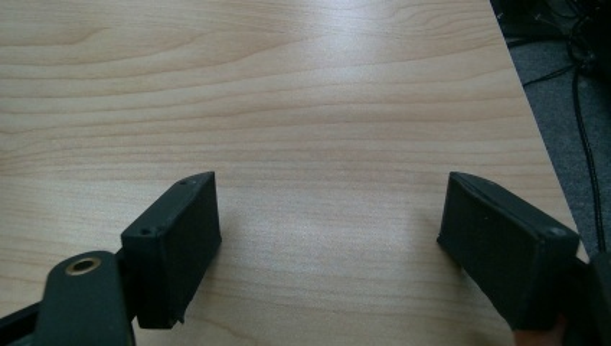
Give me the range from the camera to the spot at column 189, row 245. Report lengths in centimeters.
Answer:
It's 7.2 centimeters away.
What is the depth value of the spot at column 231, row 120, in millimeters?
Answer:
Its depth is about 128 millimeters.
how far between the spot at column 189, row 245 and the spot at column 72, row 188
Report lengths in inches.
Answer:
It comes to 2.8 inches.
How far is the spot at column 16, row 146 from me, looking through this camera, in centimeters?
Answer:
Its depth is about 12.2 centimeters.
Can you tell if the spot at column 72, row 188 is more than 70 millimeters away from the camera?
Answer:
yep
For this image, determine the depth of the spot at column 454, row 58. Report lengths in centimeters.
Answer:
Maybe 14.5 centimeters.
